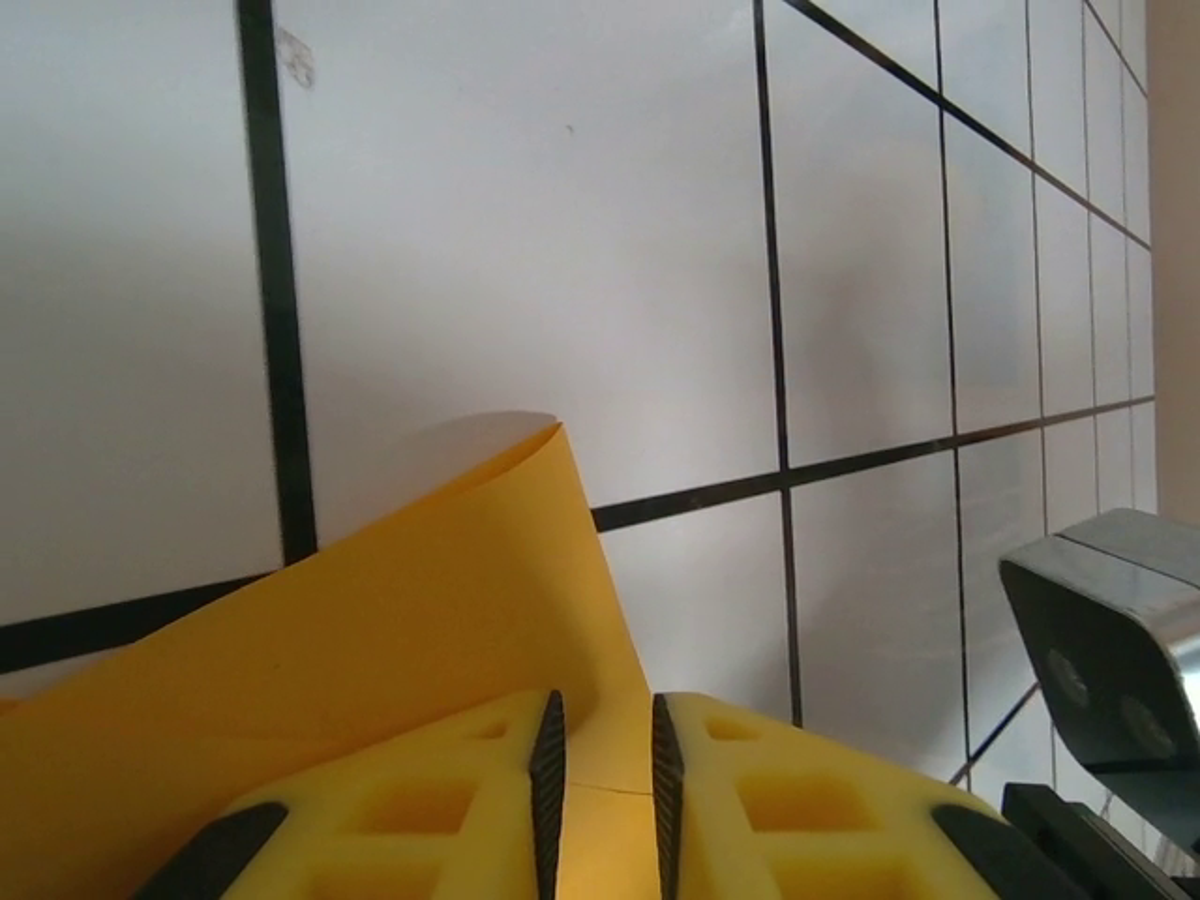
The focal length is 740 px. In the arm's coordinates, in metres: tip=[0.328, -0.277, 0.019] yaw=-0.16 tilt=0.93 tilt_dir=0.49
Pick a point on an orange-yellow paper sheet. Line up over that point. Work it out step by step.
Orange-yellow paper sheet: at (473, 599)
Spot straight below the gripper: (552, 708)
Gap right in the picture ≈ -0.014 m
Gap up in the picture ≈ 0.016 m
Picture right, in the arm's axes = (cos(yaw), sin(yaw)) = (cos(-0.16), sin(-0.16)) = (0.987, -0.159)
Picture up, in the arm's axes = (-sin(yaw), cos(yaw)) = (0.159, 0.987)
Move = gap right × picture right + gap up × picture up = -0.014 × (0.987, -0.159) + 0.016 × (0.159, 0.987) = (-0.011, 0.018) m
New position = tip + move = (0.328, -0.277) + (-0.011, 0.018) = (0.317, -0.259) m
Length of the move = √((-0.011)² + 0.018²) = 0.021 m
Lined up before the move (within 0.02 m)? 0.021 ≥ 0.02, so no
